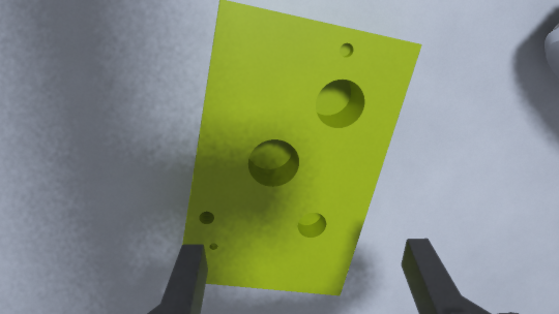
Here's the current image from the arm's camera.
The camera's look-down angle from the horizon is 67 deg.
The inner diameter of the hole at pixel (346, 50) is 0.6 cm.
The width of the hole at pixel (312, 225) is 1.6 cm.
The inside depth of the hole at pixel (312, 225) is 1.2 cm.
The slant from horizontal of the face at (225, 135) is 0 deg.
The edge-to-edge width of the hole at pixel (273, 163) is 2.6 cm.
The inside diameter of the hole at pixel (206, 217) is 0.8 cm.
